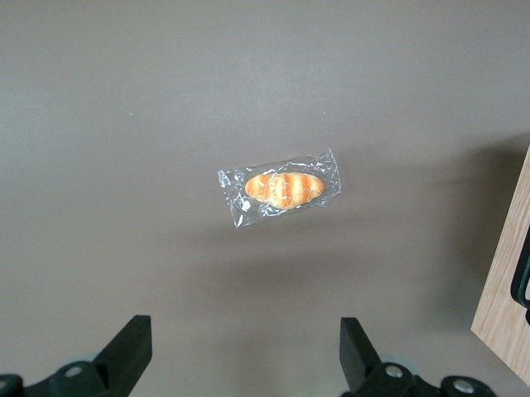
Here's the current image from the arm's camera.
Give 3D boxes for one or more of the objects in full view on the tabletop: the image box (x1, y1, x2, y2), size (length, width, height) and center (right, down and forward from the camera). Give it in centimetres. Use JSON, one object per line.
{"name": "plastic wrapped bread", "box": [219, 150, 341, 227], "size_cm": [19.9, 10.0, 2.6], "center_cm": [2.9, -1.6, 54.9]}

